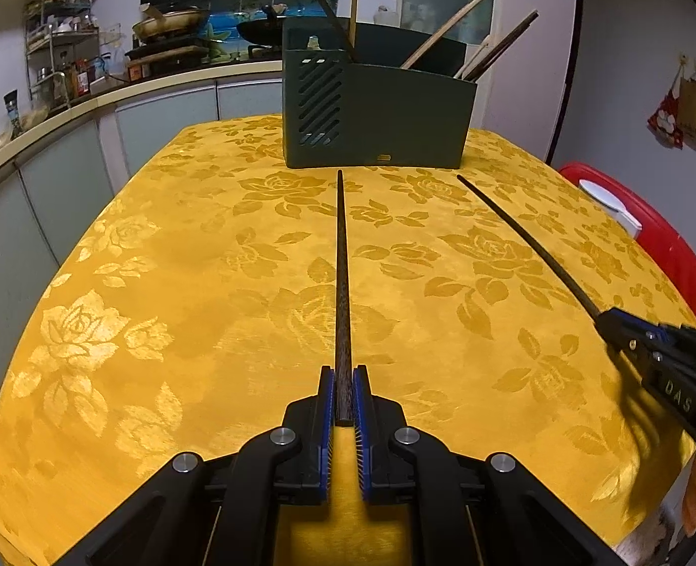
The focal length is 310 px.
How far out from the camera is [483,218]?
0.841 ft

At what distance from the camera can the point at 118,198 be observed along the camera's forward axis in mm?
255

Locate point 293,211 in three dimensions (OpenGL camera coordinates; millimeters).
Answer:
(-42, 56, -235)

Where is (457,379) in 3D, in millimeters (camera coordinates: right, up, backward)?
(51, -44, -133)

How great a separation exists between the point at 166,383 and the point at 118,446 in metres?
0.039

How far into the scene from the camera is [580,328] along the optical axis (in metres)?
0.163

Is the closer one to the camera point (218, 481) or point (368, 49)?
point (218, 481)

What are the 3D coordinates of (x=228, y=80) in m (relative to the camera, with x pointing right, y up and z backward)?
(-0.360, 0.632, -0.760)

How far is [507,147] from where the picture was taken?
0.498 meters

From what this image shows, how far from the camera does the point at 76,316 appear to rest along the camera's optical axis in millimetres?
139

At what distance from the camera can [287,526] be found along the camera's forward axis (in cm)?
8.2

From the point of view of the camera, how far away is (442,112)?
29.2cm

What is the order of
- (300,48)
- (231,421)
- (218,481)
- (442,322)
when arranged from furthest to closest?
(300,48) > (442,322) > (231,421) > (218,481)

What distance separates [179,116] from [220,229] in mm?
881

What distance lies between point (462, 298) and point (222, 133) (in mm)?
436

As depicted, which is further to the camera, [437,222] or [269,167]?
[269,167]

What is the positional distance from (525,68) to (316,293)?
3.156 ft

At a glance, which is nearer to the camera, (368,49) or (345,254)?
(345,254)

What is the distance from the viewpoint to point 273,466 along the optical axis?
0.221 feet

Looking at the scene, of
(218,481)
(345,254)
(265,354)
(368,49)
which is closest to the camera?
(218,481)

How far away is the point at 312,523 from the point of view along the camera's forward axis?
8.4cm

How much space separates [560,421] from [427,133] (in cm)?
30.2

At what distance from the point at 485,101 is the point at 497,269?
2.566ft
